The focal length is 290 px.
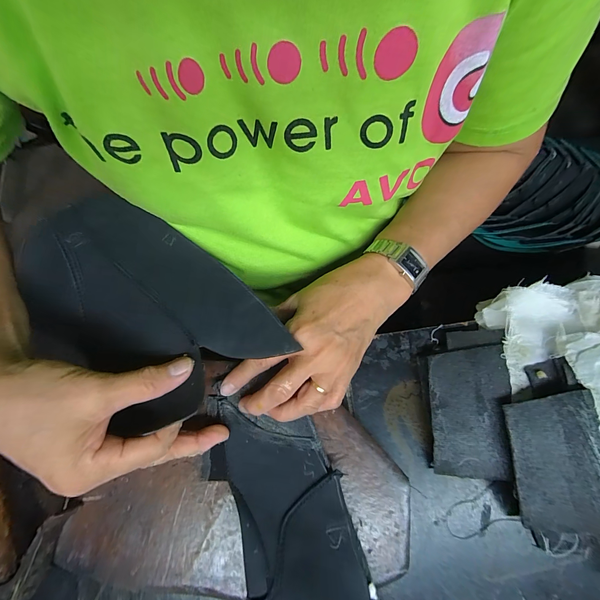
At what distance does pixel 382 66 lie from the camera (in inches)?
6.35

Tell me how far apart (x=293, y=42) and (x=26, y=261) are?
0.810ft

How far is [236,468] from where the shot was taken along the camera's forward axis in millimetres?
225

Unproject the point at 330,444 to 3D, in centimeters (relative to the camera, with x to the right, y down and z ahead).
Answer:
(2.6, 12.4, 23.9)

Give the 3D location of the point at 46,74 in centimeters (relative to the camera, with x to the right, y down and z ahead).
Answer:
(-12.8, -11.3, 15.0)

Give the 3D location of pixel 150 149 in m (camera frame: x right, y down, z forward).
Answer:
(-0.089, -0.088, 0.174)

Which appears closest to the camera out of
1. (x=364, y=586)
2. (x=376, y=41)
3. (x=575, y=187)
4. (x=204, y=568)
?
(x=376, y=41)

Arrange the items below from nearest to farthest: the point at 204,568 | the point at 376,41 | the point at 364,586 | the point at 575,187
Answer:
1. the point at 376,41
2. the point at 364,586
3. the point at 204,568
4. the point at 575,187

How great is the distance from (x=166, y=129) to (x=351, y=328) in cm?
17.5

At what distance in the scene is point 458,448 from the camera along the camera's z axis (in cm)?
23.9

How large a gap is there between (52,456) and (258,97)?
0.751ft

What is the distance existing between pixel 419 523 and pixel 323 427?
11.6 cm

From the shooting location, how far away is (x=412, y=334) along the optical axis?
0.289 metres

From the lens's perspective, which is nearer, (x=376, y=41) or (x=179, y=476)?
(x=376, y=41)

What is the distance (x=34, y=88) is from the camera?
0.506 ft

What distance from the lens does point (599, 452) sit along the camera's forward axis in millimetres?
209

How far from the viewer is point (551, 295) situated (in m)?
0.278

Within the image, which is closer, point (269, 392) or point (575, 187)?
point (269, 392)

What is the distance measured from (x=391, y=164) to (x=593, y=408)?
23.8 centimetres

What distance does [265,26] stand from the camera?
0.486 feet

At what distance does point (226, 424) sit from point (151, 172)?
195 mm

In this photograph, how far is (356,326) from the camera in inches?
8.91
